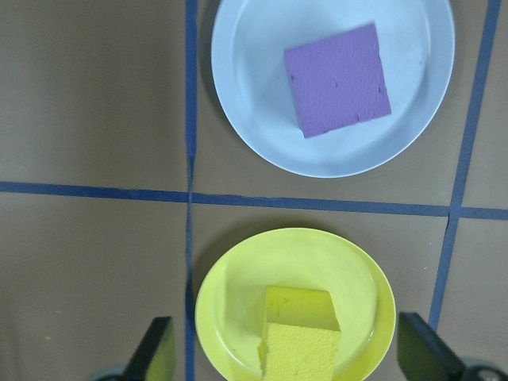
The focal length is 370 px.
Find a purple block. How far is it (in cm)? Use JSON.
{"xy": [334, 71], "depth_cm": 26.5}
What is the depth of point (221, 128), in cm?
32.2
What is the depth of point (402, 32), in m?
0.299
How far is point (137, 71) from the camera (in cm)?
31.0
